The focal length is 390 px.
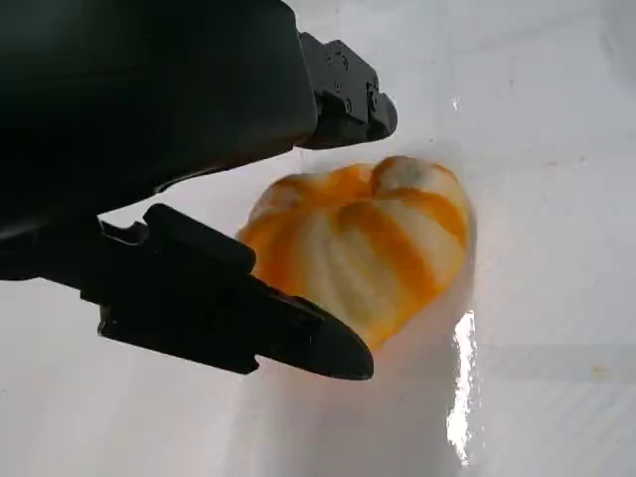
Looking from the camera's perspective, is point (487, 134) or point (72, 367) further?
point (72, 367)

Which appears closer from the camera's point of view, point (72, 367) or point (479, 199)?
point (479, 199)

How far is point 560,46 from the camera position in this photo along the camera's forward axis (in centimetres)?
21.5

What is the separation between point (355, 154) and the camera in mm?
243

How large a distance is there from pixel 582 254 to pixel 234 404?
0.546 feet

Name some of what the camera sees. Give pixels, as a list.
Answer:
- bread [362,242]

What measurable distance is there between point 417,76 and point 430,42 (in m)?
0.035

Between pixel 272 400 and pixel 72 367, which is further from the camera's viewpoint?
pixel 72 367

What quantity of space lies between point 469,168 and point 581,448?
0.129 m

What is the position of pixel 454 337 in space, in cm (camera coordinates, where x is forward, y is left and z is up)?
(15.9, -5.4, -4.0)

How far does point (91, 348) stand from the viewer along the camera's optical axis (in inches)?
10.03

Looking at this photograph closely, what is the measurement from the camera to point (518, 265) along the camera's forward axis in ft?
0.532

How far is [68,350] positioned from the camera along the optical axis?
0.265 metres

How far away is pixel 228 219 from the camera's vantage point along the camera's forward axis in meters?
0.264

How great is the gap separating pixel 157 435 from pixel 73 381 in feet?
0.297

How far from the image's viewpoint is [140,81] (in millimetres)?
61

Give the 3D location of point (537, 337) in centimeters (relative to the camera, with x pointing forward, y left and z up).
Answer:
(14.5, -8.0, -3.6)

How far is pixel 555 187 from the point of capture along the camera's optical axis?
17.3 cm
